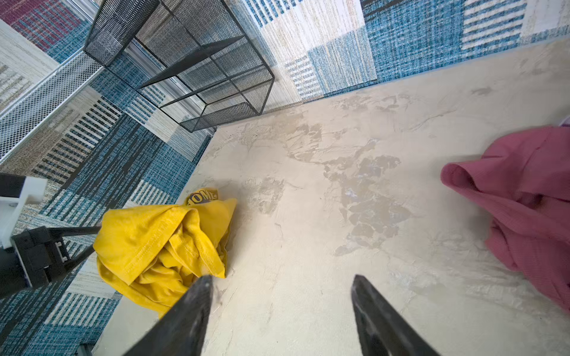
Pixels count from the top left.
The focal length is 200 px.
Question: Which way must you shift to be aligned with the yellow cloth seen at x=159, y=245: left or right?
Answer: left

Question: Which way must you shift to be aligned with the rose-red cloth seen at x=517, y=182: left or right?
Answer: right

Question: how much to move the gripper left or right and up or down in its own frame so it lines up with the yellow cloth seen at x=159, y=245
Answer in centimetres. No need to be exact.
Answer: left by 19cm; down by 14cm

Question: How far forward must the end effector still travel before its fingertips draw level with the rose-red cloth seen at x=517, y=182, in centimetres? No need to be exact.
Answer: 12cm

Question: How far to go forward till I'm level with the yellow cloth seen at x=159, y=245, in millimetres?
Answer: 172mm

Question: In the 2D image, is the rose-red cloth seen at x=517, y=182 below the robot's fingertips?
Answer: no

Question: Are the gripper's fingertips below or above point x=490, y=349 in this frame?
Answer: above

